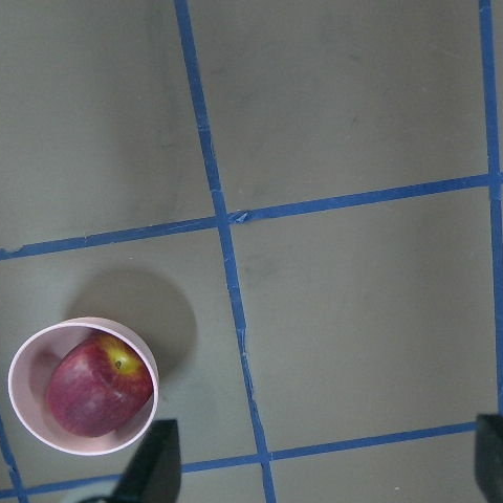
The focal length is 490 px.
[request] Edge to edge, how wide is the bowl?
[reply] 0.116 meters.
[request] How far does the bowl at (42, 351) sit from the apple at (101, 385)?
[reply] 0.073 meters.
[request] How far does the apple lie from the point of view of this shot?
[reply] 0.372 meters.
